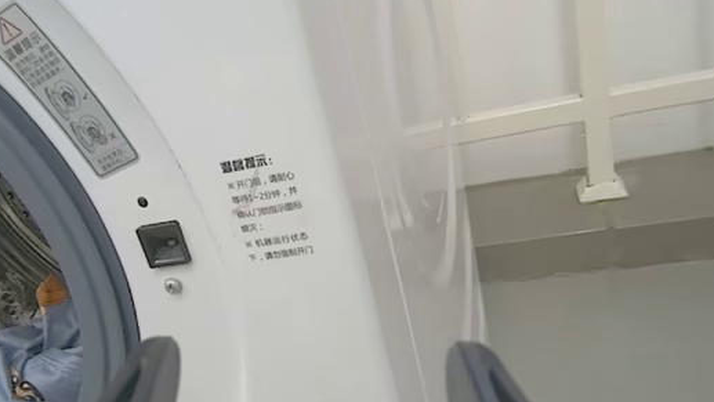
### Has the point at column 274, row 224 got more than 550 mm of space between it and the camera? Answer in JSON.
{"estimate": false}

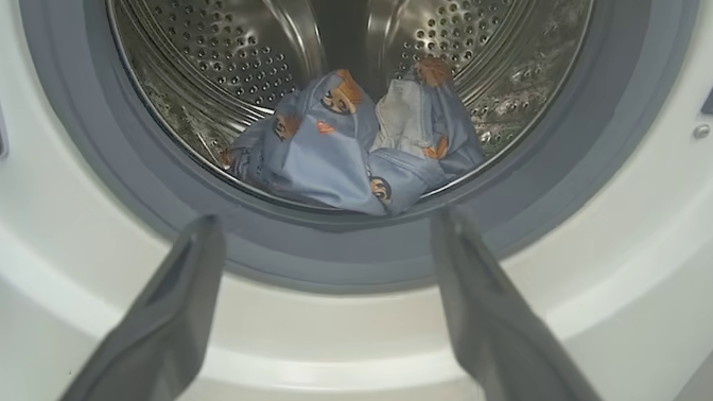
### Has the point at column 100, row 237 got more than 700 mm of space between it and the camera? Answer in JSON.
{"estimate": false}

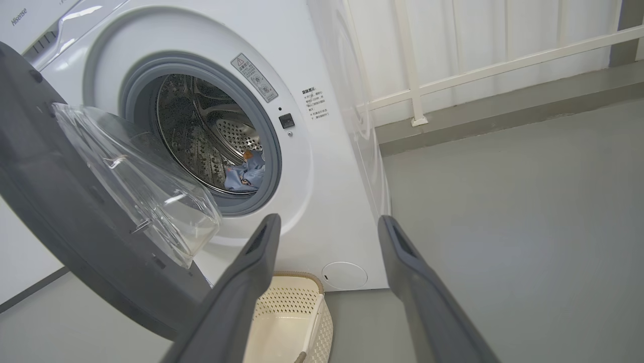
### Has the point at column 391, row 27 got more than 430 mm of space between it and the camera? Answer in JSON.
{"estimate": true}

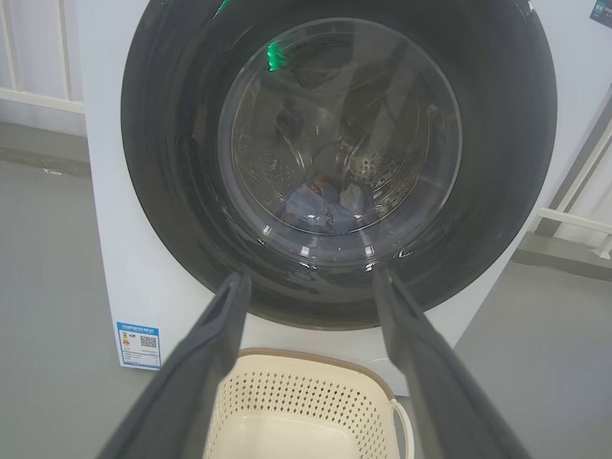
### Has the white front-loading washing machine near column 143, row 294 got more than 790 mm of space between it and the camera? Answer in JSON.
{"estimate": false}

